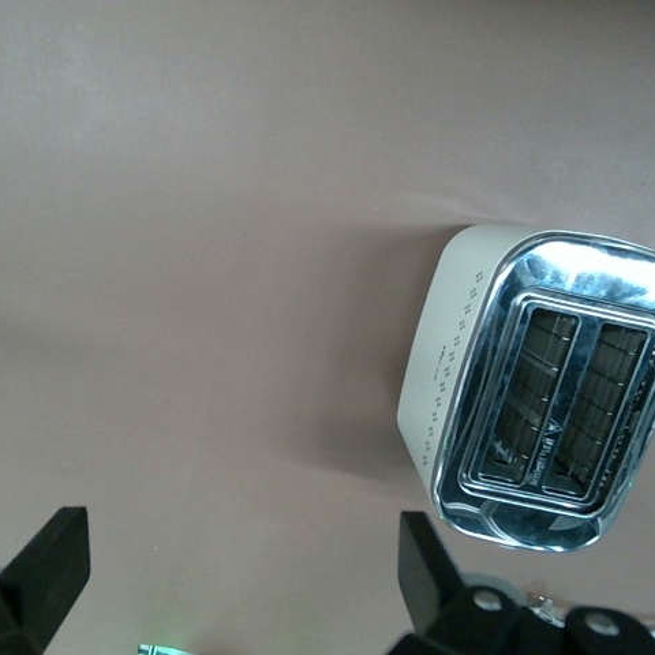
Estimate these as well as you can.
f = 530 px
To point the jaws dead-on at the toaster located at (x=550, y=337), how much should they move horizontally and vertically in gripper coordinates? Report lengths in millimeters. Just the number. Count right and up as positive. (216, 26)
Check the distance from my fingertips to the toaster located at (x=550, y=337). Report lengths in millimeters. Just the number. 323
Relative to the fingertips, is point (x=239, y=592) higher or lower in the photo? lower
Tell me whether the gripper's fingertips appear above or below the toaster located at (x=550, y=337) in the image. below
